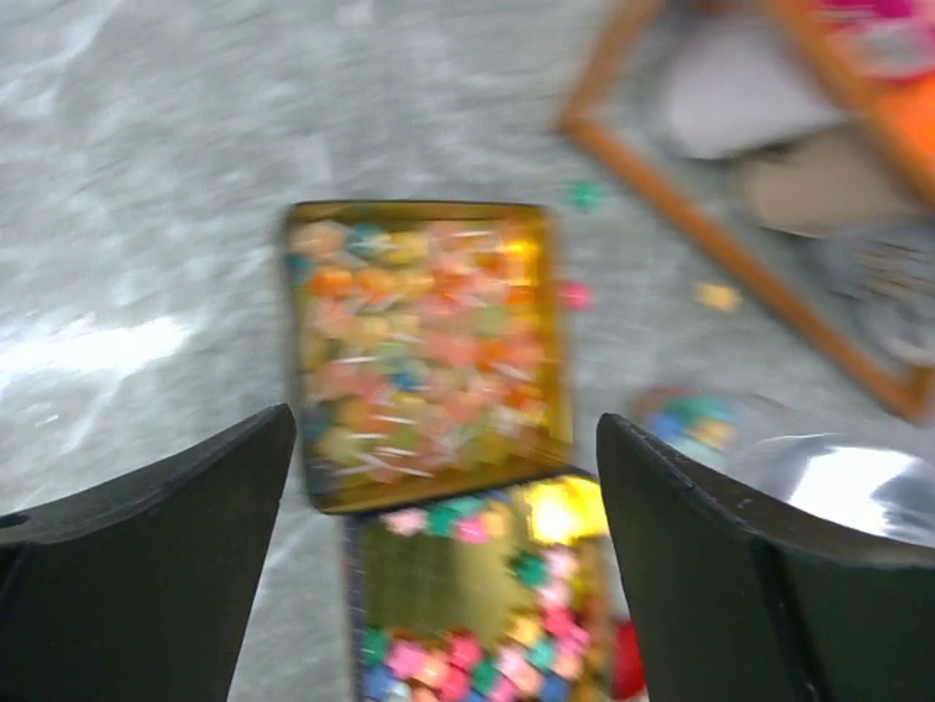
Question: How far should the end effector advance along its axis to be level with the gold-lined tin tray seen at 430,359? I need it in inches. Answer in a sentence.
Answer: The approach-axis offset between the TCP and the gold-lined tin tray seen at 430,359 is 6.1 inches.

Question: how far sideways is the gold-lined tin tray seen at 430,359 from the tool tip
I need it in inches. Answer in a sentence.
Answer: Centering the tool tip on the gold-lined tin tray seen at 430,359 calls for a sideways translation of 0.8 inches left.

